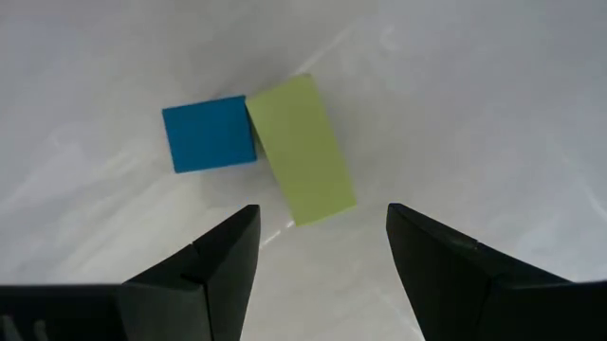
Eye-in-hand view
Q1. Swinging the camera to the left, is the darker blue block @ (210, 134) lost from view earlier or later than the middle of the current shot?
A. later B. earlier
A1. A

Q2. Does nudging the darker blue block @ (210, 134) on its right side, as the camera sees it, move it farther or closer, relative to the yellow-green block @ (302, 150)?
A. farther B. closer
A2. A

